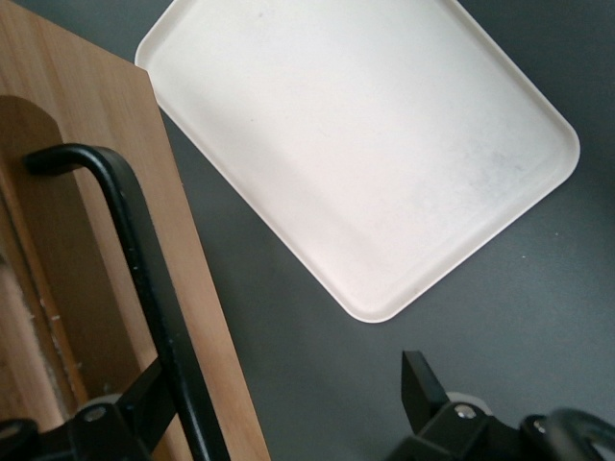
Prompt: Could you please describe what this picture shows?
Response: A white rectangular tray with rounded corners lies on a dark grey surface, next to a wooden object with a black handle, with black gripper parts along the bottom edge.

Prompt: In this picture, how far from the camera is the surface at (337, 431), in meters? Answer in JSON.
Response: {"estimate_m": 0.424}

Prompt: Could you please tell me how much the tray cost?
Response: I'm sorry, but the tray's price can't be told from the photo.

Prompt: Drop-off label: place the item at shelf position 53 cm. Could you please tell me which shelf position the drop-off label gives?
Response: The label gives a shelf position of 53 cm.

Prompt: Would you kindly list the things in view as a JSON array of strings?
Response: ["white tray", "wooden object", "black handle", "dark grey surface", "black gripper parts"]

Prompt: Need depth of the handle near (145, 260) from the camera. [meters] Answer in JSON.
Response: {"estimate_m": 0.124}

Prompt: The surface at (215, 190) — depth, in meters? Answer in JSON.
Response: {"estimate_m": 0.401}

